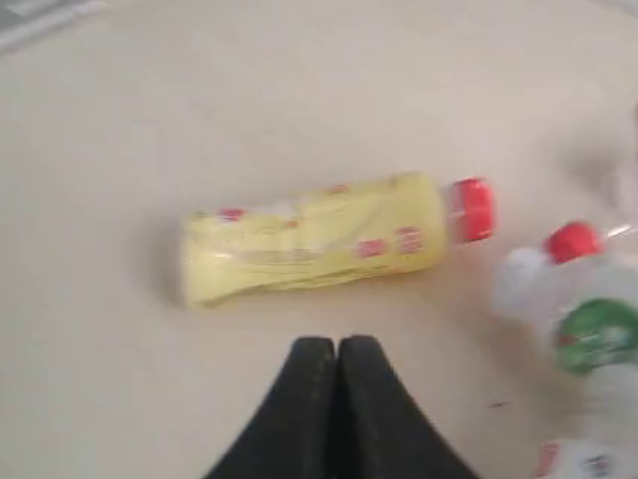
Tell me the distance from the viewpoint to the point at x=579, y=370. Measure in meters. 0.398 meters.
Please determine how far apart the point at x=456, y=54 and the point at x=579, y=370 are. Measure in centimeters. 38.9 centimeters.
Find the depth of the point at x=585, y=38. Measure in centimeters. 69.5 centimeters.
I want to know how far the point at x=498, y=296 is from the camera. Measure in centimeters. 45.4 centimeters.
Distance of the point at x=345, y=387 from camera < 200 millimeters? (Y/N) Y.
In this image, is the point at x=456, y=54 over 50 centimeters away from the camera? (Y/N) Y.
